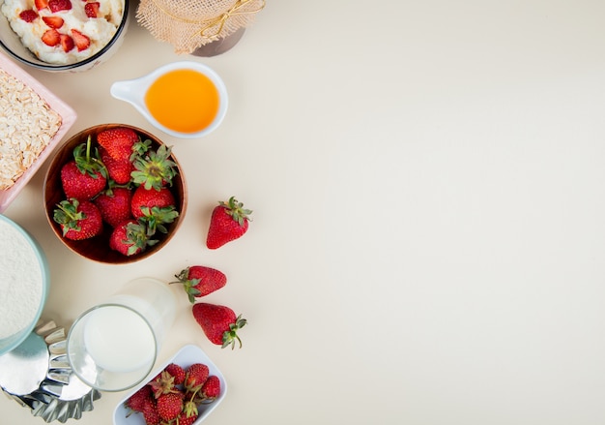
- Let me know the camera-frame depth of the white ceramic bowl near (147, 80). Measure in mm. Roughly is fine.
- Approx. 749 mm.
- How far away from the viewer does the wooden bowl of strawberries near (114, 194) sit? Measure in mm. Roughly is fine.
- Approx. 741 mm.
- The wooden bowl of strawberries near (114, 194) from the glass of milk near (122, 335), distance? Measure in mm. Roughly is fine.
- Approx. 122 mm.
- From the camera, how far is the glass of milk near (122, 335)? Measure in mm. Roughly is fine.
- Approx. 729 mm.
